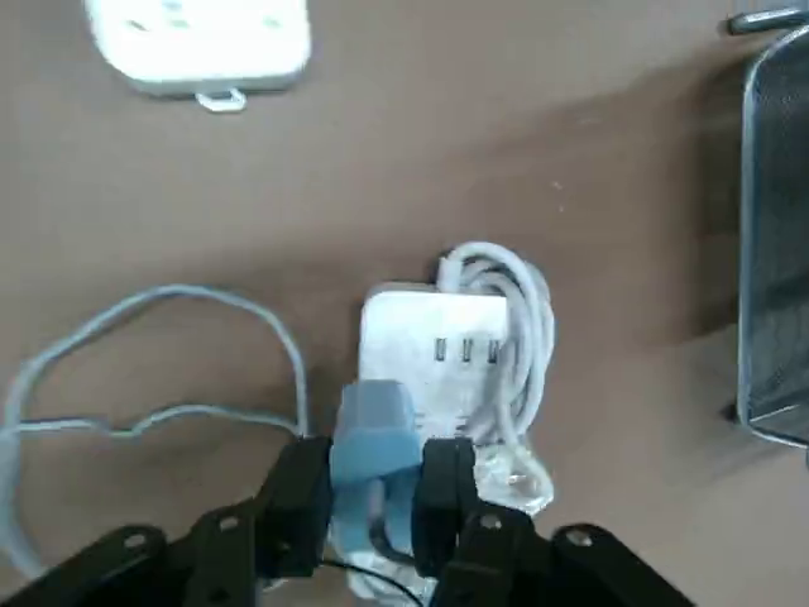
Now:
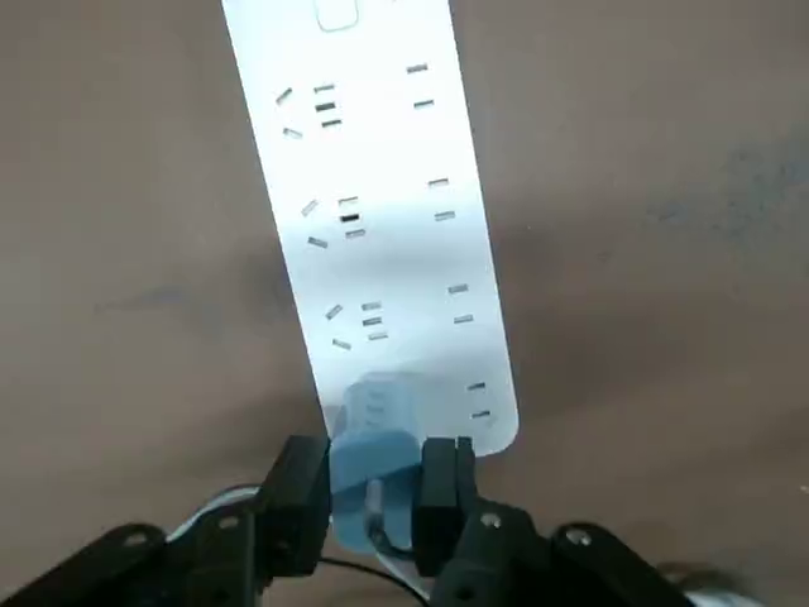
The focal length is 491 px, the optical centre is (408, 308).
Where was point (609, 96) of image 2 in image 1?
out of view
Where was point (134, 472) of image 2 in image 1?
out of view
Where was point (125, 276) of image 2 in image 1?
out of view
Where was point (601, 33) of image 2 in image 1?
out of view
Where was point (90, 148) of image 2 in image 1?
out of view
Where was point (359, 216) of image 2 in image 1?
out of view
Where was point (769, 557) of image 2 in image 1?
[530, 248]
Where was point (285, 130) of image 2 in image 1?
out of view
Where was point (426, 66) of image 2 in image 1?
out of view
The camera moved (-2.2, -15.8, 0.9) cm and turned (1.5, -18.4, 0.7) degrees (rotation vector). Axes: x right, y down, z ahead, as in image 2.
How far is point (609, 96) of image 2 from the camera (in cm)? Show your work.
Match in image 1: out of view, so can't triangulate
Depth ≈ 20.3 cm
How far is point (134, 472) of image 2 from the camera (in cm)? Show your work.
Match in image 1: out of view, so can't triangulate
Depth ≈ 23.5 cm
